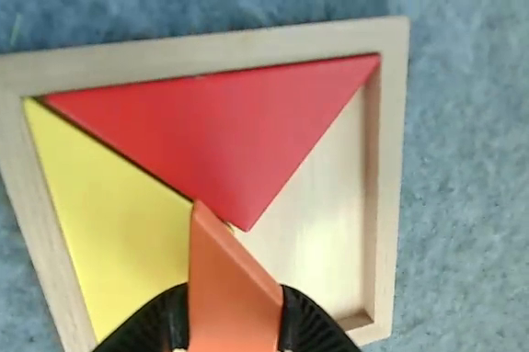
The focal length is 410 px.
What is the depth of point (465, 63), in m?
0.151
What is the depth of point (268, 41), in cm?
11.8
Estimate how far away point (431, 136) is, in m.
0.158
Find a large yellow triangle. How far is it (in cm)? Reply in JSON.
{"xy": [116, 239], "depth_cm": 12.4}
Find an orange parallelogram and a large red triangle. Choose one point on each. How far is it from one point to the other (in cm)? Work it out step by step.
Orange parallelogram: pixel (230, 341), depth ≈ 11.8 cm
Large red triangle: pixel (226, 138), depth ≈ 12.2 cm
Gap in the image plane ≈ 5.9 cm
Depth gap = 12.2 - 11.8 = 0.4 cm
Straight-line distance = √(gap in the image plane² + depth gap²) = √(5.9² + 0.4²) = 5.9 cm
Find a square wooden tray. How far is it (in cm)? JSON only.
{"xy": [5, 184], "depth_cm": 10.9}
